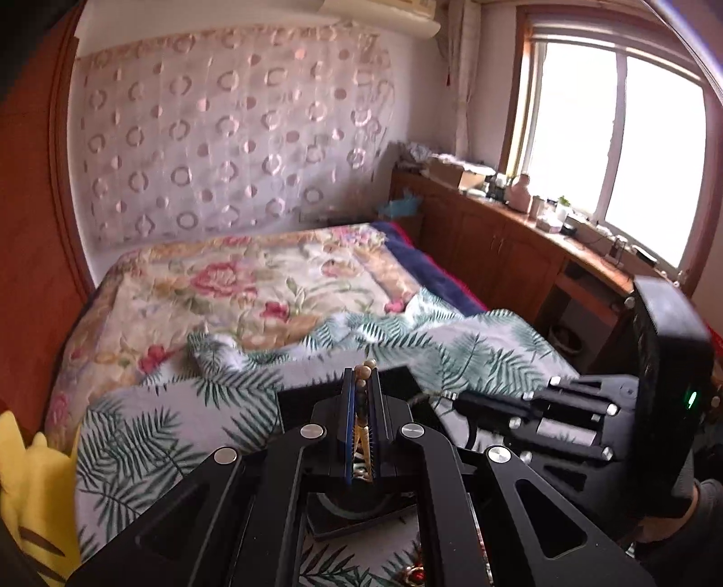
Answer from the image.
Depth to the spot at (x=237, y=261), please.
1.070 m.
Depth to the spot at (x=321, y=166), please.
1.811 m.
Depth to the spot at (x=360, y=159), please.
1.876 m.
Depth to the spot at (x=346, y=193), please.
1.994 m.
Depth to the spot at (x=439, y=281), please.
1.075 m.
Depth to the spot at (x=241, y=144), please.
1.477 m.
